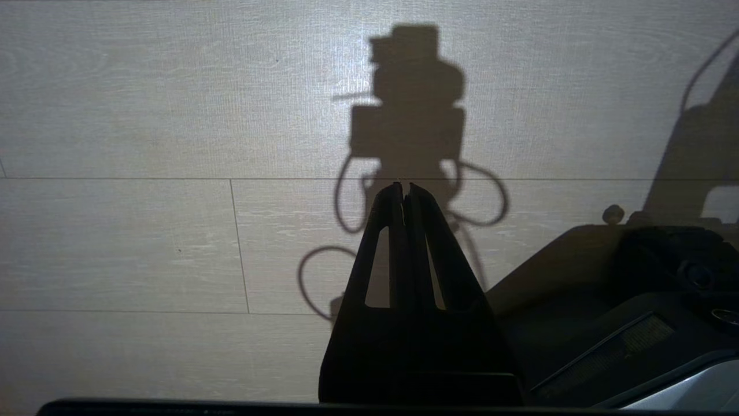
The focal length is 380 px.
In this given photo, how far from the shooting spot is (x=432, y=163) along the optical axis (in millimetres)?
447

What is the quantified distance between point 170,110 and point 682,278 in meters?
0.54

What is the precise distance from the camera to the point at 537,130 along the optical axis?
1.417ft

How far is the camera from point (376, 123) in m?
0.43

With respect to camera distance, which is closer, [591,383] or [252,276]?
[591,383]

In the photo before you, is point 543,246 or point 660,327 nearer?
point 660,327

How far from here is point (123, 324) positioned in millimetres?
540

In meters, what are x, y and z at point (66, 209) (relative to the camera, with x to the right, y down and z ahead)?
(-0.390, 0.002, 0.480)

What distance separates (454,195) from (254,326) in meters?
0.33

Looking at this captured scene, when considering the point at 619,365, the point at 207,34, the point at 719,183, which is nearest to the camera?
the point at 619,365

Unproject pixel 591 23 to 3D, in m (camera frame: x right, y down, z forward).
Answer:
(0.234, -0.194, 0.393)

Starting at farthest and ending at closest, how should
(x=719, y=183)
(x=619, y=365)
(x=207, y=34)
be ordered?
1. (x=719, y=183)
2. (x=207, y=34)
3. (x=619, y=365)

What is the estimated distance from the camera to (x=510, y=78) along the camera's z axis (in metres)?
0.41

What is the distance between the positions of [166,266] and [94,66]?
0.833 feet

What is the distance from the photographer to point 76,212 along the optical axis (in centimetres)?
48.1

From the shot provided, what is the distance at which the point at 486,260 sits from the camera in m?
0.49

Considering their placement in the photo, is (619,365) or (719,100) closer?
(619,365)

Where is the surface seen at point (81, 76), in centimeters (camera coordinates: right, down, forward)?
(-32.5, -14.8, 42.3)

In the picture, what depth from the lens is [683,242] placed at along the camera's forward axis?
0.38m

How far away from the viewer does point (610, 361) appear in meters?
0.29

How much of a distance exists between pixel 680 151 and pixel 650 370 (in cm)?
30.3

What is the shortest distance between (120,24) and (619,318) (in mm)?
567

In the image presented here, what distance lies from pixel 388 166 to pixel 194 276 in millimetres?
303
